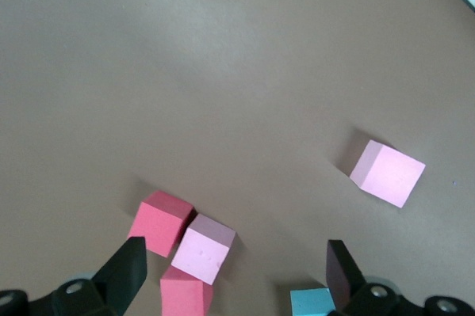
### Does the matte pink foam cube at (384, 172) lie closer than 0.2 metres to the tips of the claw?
no

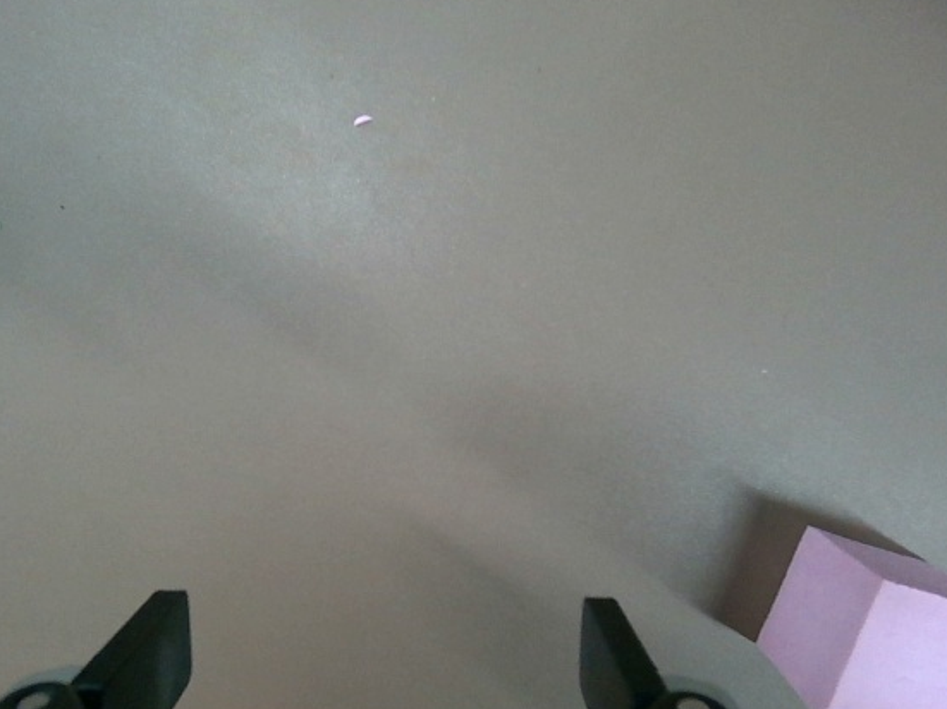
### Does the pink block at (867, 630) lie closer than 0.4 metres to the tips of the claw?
yes

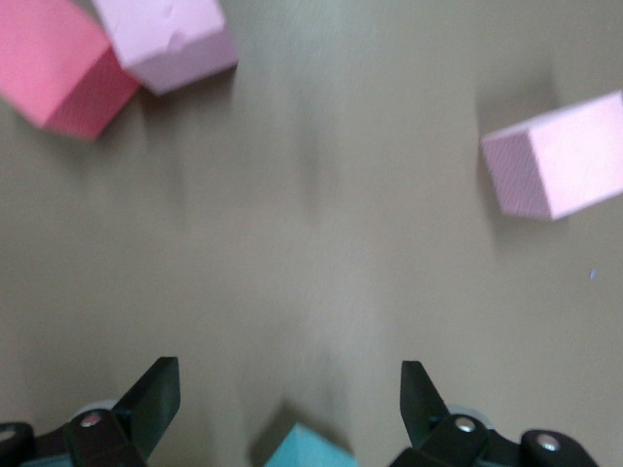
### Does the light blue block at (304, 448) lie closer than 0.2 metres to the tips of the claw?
yes

